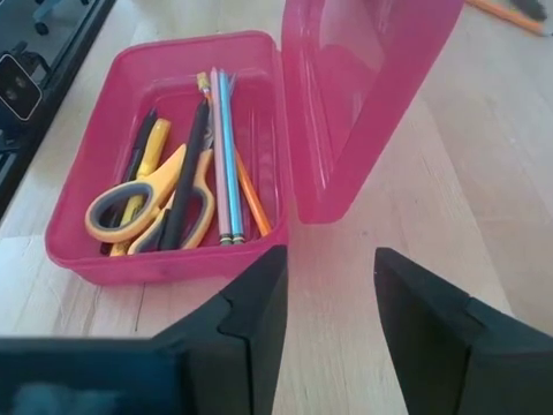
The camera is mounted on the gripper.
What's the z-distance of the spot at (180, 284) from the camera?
22.6 centimeters

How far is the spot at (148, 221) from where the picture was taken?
24.5 centimeters

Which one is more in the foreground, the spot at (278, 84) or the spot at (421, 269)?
The spot at (421, 269)

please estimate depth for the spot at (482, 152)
26.3 centimeters

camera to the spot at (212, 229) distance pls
24.6 centimeters

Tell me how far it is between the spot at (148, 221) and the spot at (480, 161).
23.2 centimeters

